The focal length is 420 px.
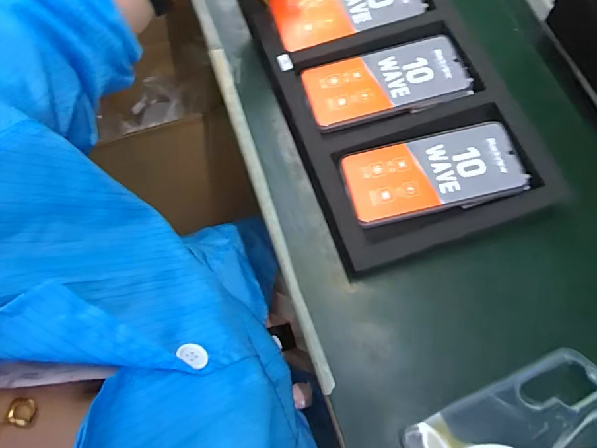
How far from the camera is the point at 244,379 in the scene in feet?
0.90

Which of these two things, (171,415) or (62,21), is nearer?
(171,415)

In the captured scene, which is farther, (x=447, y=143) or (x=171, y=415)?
(x=447, y=143)

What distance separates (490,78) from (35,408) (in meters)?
0.48

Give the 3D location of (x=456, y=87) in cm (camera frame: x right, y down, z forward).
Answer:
(16.8, -14.5, 44.2)

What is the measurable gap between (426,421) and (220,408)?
0.620 feet

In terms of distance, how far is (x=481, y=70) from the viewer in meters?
0.45

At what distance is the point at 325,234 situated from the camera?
1.371 ft

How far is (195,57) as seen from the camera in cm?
102.2

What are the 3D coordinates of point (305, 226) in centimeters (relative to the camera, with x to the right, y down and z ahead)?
(0.7, 0.2, 42.3)

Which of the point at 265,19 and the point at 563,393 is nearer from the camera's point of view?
the point at 563,393

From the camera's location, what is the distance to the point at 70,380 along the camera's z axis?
214 mm

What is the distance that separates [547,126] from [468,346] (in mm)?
241

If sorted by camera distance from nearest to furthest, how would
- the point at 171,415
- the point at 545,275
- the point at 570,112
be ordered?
1. the point at 171,415
2. the point at 545,275
3. the point at 570,112

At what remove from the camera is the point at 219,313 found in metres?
0.29

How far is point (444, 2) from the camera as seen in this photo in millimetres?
476

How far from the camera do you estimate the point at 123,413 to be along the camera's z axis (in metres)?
0.22

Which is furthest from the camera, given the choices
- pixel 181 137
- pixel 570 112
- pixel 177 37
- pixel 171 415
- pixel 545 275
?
pixel 177 37

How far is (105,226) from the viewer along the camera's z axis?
0.27 meters

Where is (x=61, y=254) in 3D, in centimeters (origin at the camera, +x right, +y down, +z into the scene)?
(-13.7, 1.8, 24.1)

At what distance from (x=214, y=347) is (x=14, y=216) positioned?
14.0 centimetres

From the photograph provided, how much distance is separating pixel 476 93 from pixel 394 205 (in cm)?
15.4
